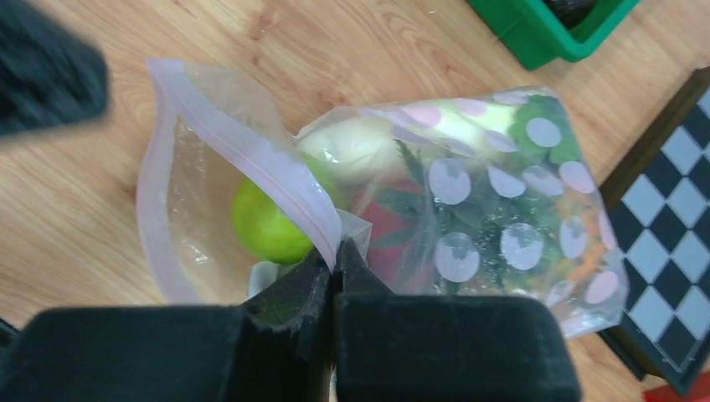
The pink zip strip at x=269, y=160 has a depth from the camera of 117 mm.
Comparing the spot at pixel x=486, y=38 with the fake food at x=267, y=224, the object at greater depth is the spot at pixel x=486, y=38.
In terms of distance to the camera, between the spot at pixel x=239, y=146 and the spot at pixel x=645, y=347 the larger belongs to the spot at pixel x=645, y=347.
